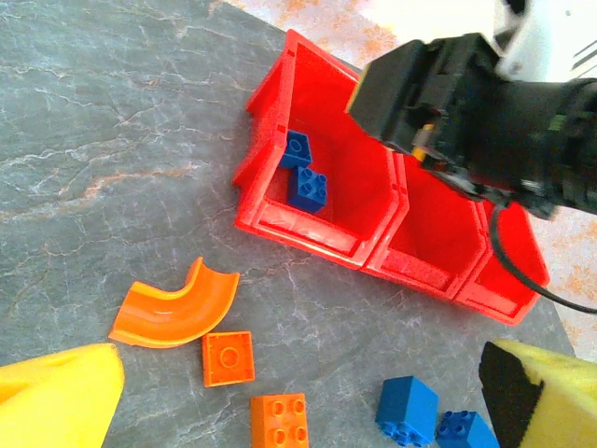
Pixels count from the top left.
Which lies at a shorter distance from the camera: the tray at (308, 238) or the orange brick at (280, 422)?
orange brick
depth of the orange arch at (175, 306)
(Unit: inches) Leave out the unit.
9.1
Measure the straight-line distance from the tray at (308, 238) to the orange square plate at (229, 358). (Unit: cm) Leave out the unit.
10.8
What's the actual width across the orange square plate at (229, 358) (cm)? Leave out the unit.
3.4
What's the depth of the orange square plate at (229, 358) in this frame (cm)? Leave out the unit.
24.1
